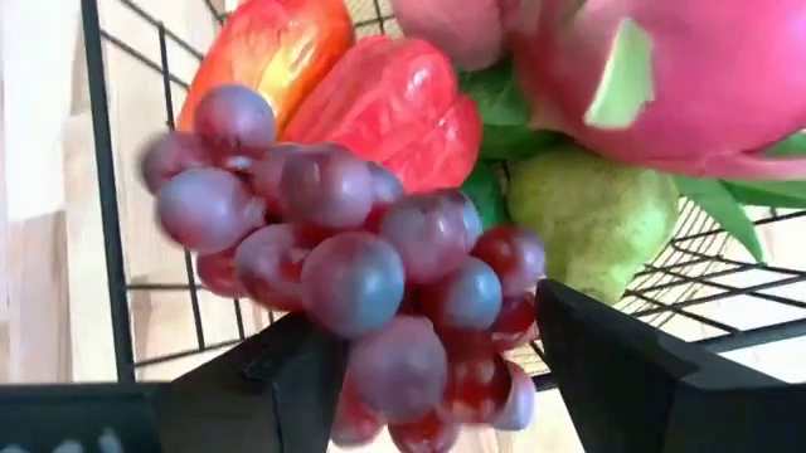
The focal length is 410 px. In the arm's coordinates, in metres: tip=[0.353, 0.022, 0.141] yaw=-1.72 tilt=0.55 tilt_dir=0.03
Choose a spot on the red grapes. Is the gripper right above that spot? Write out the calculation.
Red grapes: at (365, 296)
Going straight down, the gripper lands at: (455, 299)
Offset right in the picture ≈ -0.014 m
Offset up in the picture ≈ 0.000 m
Picture right, in the arm's axes = (cos(yaw), sin(yaw)) = (cos(-1.72), sin(-1.72)) = (-0.149, -0.989)
Picture up, in the arm's axes = (-sin(yaw), cos(yaw)) = (0.989, -0.149)
Move = offset right × picture right + offset up × picture up = -0.014 × (-0.149, -0.989) + 0.000 × (0.989, -0.149) = (0.002, 0.014) m
New position = tip + move = (0.353, 0.022) + (0.002, 0.014) = (0.355, 0.036) m
Length of the move = √(0.002² + 0.014²) = 0.014 m
Lined up (within 0.02 m)? 0.014 < 0.02, so yes
